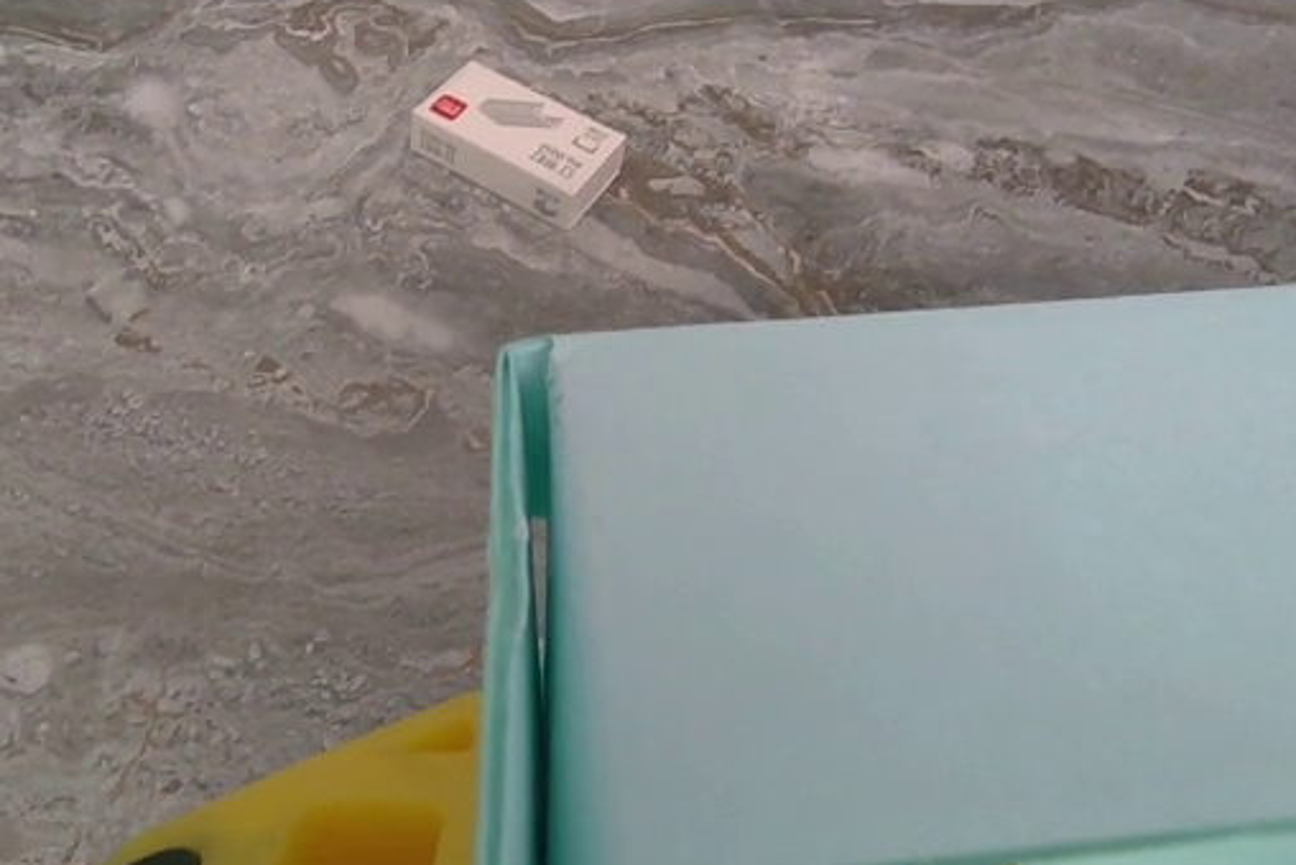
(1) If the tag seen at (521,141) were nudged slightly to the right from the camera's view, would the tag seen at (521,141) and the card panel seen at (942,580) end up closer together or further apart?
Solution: closer together
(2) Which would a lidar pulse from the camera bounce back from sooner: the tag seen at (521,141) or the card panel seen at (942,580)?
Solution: the card panel
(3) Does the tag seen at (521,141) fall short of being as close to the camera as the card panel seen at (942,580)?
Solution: yes
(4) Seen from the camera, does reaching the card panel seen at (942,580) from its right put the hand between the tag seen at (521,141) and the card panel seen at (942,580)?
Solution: no
